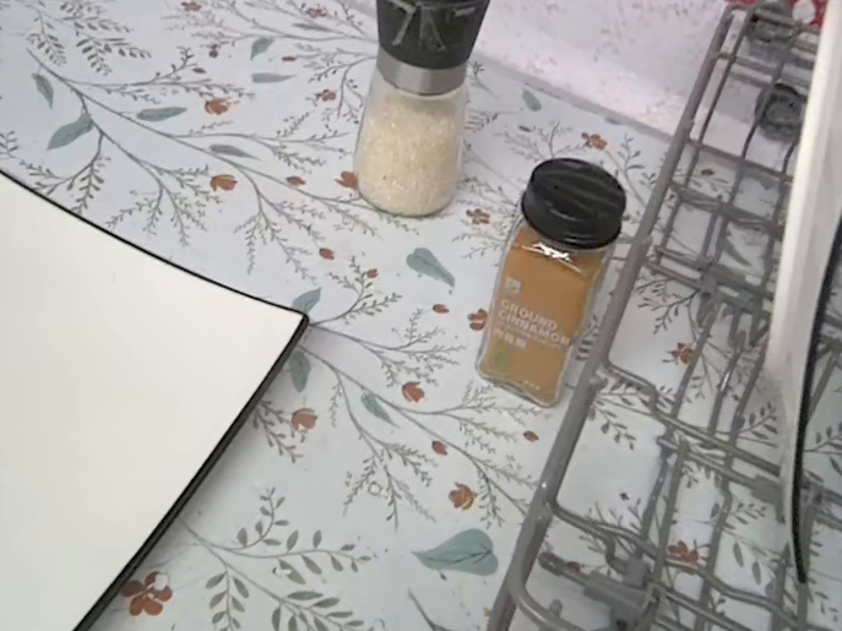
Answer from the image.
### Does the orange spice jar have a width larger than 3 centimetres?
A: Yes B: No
A

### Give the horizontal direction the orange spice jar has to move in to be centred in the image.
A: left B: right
A

